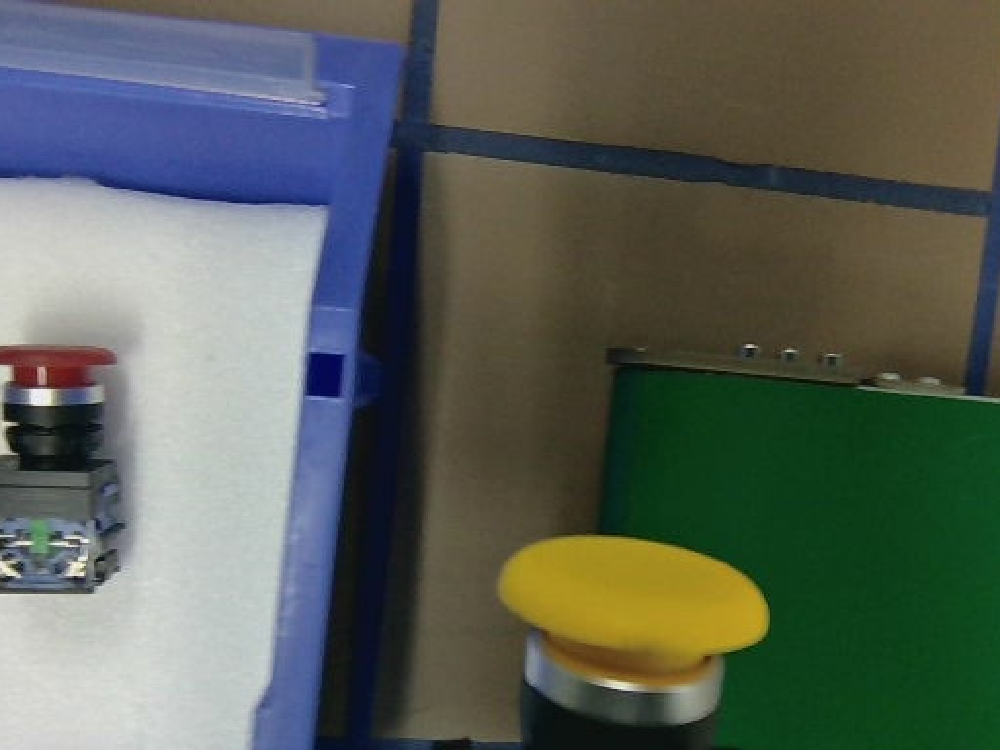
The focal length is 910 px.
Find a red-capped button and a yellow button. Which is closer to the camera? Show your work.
Red-capped button: at (40, 366), depth: about 27.4 cm
Yellow button: at (647, 600), depth: about 13.5 cm
Compare the depths: 13.5 < 27.4
Answer: yellow button
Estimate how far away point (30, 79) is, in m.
0.262
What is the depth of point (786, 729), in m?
0.314
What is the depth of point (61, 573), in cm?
28.8
